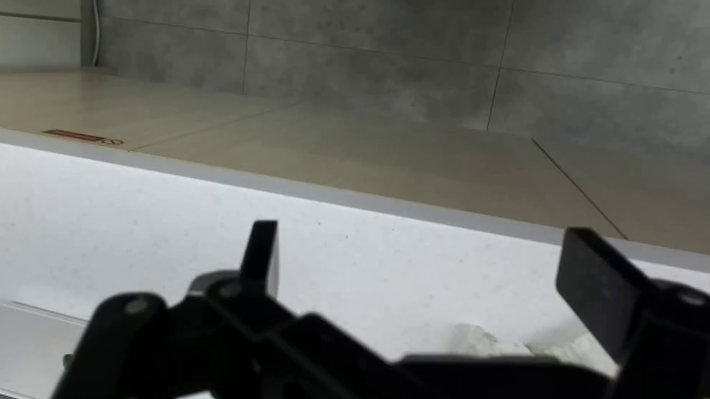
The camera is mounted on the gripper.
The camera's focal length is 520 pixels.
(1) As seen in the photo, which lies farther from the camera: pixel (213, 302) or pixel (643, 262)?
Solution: pixel (643, 262)
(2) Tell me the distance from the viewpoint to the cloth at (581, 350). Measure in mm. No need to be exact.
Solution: around 371 millimetres
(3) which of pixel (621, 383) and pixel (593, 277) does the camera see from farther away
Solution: pixel (593, 277)
